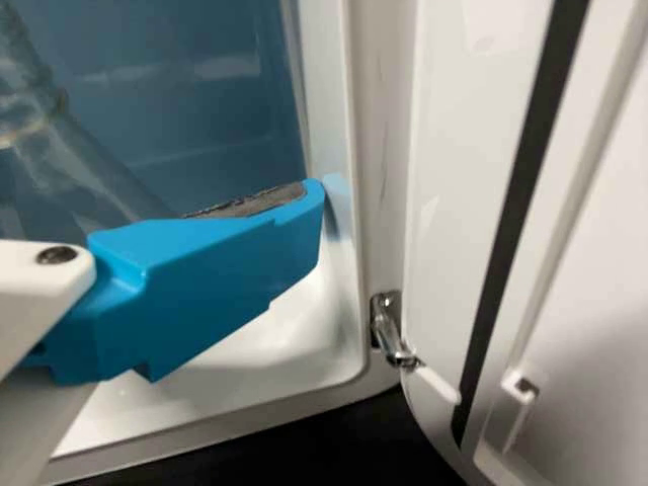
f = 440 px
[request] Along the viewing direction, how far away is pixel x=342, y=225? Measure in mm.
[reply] 153
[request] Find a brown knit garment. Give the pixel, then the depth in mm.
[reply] not visible
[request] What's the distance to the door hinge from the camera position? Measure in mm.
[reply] 158
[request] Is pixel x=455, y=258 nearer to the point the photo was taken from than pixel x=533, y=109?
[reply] no
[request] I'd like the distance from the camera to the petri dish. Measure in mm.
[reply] no petri dish visible
